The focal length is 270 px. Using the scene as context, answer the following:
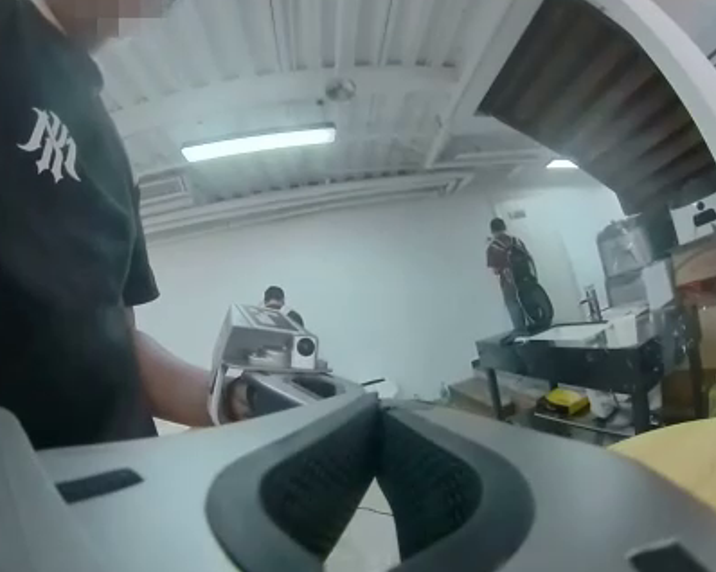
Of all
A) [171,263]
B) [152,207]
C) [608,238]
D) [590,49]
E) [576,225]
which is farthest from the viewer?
[576,225]

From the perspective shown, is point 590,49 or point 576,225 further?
point 576,225

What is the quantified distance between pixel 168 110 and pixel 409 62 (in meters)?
1.844

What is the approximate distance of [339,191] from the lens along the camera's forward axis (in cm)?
289.0

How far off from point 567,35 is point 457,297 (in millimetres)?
2807

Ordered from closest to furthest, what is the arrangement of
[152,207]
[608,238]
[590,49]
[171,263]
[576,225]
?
[590,49] → [608,238] → [152,207] → [171,263] → [576,225]

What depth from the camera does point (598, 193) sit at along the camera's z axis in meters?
3.744

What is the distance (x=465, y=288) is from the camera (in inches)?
127.16

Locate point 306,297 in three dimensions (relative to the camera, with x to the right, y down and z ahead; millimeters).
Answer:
(-581, 136, 3079)

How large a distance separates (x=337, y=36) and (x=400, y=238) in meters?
2.303

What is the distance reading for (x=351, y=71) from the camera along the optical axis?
65.36 inches

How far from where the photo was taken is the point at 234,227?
124.25 inches

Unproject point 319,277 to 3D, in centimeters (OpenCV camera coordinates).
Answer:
(-44.6, -9.0, 313.2)

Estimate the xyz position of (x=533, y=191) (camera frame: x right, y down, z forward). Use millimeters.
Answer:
(2720, -1435, 3605)

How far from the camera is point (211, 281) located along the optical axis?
9.928ft

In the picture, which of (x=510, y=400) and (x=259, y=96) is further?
(x=510, y=400)

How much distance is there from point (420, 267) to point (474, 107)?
1.859 m

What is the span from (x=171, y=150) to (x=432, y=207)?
9.889 ft

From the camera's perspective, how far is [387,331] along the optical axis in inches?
120.83

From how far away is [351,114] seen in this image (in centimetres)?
217.2

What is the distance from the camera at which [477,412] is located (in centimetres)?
223.5

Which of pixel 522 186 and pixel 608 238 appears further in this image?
pixel 522 186

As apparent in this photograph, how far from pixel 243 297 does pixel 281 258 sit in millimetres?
628
